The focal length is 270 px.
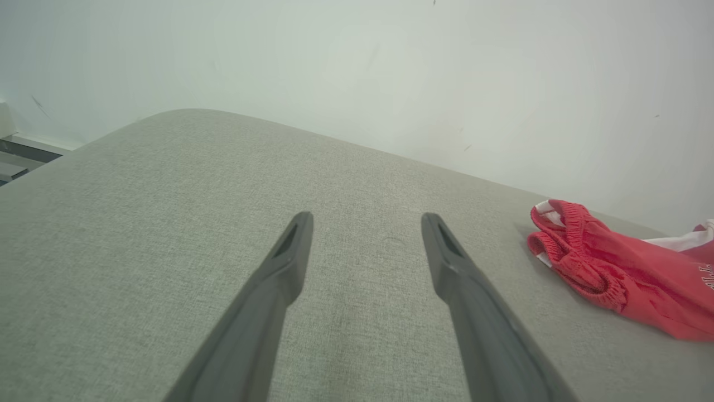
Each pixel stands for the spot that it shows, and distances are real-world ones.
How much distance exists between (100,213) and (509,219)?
17.13 inches

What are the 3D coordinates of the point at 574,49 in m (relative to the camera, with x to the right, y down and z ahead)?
(0.428, -0.324, 0.516)

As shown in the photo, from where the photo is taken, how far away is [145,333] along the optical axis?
0.157m

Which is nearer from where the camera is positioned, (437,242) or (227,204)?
(437,242)

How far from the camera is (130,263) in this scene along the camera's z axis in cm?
18.6

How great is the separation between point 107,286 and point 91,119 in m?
0.735

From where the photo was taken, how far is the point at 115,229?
20.5cm

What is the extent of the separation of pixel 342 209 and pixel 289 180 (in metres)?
0.072

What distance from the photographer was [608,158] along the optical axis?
62.9 cm

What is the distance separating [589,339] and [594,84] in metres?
0.575

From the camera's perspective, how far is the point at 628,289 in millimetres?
235

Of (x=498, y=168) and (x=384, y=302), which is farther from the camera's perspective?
(x=498, y=168)

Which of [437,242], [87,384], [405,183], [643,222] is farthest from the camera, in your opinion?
[643,222]

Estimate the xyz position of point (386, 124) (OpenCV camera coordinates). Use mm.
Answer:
(62, -201, 616)

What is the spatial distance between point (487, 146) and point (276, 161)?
512mm

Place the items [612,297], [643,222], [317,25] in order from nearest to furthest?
[612,297]
[317,25]
[643,222]

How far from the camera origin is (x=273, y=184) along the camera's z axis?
11.32 inches

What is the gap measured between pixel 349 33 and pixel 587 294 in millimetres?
562

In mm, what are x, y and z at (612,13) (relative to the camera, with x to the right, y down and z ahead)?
(477, -378, 476)

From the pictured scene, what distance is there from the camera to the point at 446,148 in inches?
25.12

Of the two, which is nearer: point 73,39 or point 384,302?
point 384,302

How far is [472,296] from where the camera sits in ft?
0.232

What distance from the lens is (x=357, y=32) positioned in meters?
0.521
